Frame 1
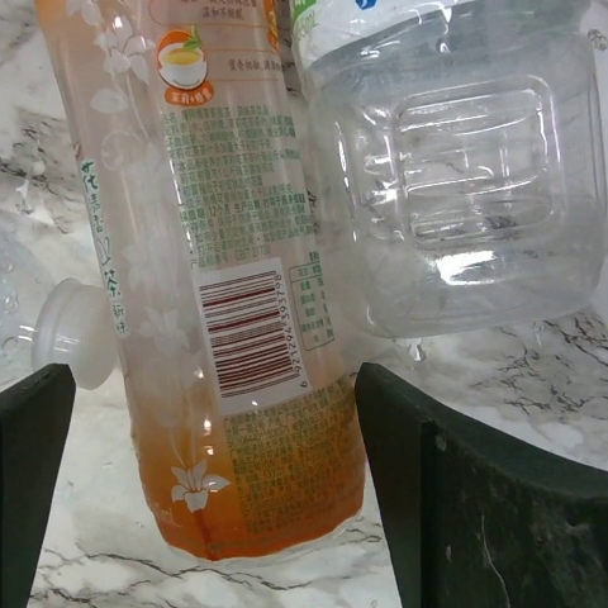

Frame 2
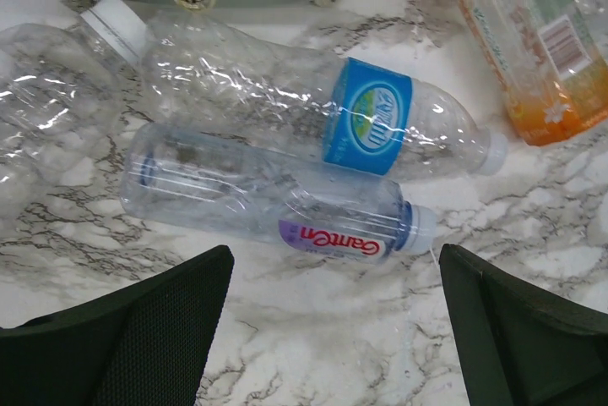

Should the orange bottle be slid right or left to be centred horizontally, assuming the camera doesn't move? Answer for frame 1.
Right.
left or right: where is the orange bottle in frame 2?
Right.
